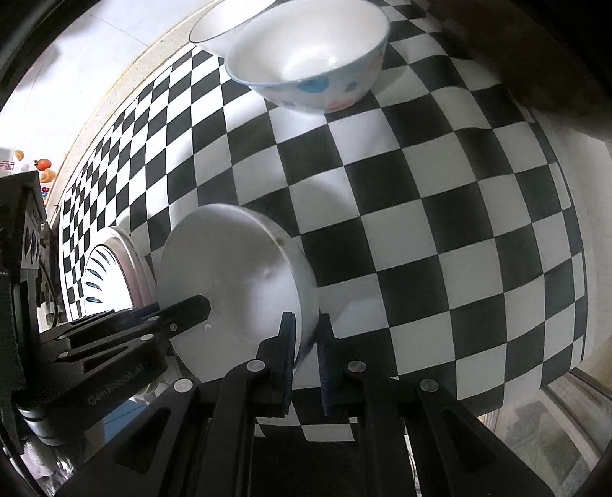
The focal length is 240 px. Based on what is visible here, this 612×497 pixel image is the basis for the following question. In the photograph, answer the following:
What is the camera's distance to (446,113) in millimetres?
122

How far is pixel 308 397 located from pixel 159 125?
0.334 metres

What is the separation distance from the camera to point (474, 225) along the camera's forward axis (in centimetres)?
12.2

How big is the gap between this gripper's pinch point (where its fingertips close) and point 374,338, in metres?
0.049

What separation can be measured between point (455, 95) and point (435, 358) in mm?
192

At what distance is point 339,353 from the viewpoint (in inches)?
3.39

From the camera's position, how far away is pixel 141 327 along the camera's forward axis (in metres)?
0.101

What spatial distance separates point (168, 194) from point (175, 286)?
11.1 centimetres

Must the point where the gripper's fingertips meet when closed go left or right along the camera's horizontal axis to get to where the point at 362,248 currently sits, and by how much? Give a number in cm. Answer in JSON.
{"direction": "right", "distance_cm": 3.4}

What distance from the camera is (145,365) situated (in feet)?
0.232

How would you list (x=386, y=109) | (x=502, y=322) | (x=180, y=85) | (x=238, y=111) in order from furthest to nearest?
(x=180, y=85) → (x=238, y=111) → (x=386, y=109) → (x=502, y=322)

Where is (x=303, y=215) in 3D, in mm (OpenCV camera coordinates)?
(-2, -30, 158)

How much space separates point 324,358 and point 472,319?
110 mm

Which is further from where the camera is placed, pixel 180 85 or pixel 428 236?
pixel 180 85

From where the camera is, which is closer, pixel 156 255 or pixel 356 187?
pixel 356 187

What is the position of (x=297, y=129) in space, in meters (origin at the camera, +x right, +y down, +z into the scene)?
(-0.007, -0.098, 0.158)

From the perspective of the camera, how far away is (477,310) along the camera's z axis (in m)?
0.122

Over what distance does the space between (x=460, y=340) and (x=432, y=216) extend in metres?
0.085

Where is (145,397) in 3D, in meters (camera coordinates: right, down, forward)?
(-0.224, 0.192, 0.228)

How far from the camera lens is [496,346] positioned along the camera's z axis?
0.382ft

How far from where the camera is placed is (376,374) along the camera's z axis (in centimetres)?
7.0

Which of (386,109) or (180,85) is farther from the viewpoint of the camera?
(180,85)

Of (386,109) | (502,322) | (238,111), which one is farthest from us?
(238,111)

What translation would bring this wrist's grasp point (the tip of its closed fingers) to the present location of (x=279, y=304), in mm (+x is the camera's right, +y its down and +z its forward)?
(-19, -7, 24)

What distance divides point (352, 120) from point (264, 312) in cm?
15.0

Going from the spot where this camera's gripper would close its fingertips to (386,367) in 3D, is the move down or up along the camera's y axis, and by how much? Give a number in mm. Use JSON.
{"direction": "down", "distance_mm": 38}

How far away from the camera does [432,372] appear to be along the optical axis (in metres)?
0.133
